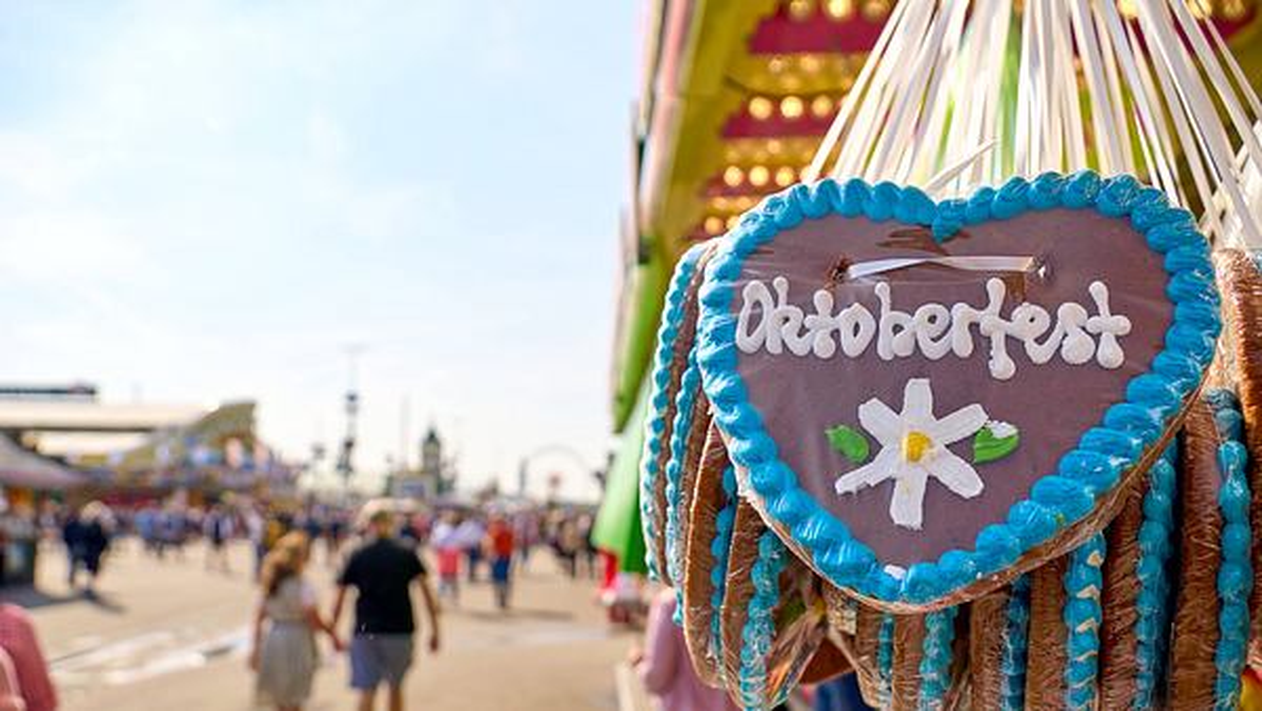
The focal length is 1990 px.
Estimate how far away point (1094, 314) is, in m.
0.748
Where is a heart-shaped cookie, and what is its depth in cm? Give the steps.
Location: (951, 371)
Opposite edges: (724, 430), (1216, 303)
Apparent size = sqrt((1216 - 724)**2 + (430 - 303)**2) = 508 px
Actual size ~ 19.3 cm
Distance = focal length * actual size / apparent size = 1990 * 19.3 / 508 = 75.6 cm
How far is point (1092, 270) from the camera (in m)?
0.754
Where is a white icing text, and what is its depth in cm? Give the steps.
Location: (930, 327)
Opposite edges: (741, 322), (1128, 331)
Apparent size = sqrt((1128 - 741)**2 + (331 - 322)**2) = 387 px
Actual size ~ 14.9 cm
Distance = focal length * actual size / apparent size = 1990 * 14.9 / 387 = 76.6 cm
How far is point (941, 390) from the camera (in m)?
0.754
